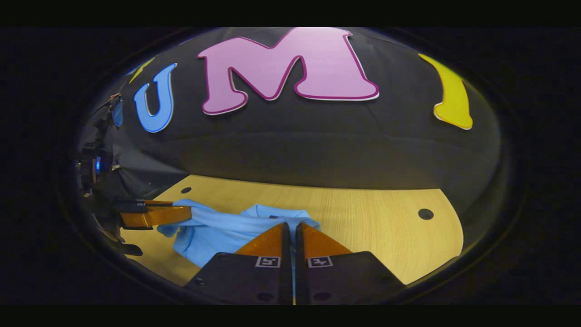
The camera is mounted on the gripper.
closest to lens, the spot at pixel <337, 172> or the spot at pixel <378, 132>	spot at pixel <378, 132>
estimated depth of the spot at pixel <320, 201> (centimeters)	41.2
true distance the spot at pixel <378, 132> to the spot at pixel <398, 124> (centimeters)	6.1
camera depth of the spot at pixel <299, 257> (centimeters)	7.8
